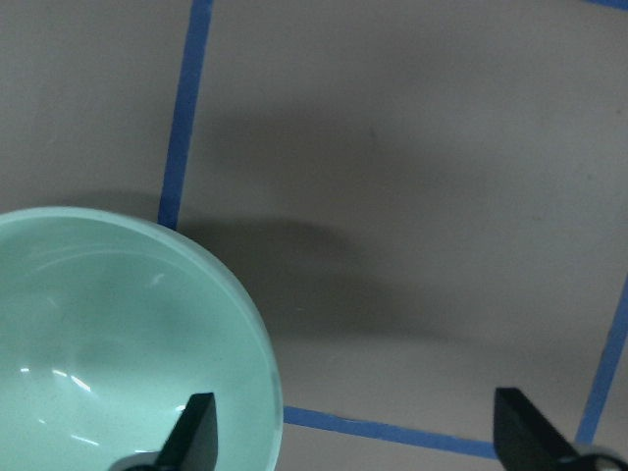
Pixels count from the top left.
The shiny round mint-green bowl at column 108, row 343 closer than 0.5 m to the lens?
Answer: yes
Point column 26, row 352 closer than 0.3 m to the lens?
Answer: yes
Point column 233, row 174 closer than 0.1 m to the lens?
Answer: no
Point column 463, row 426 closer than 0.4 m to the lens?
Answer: yes
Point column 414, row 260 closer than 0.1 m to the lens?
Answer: no
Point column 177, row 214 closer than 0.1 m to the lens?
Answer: no
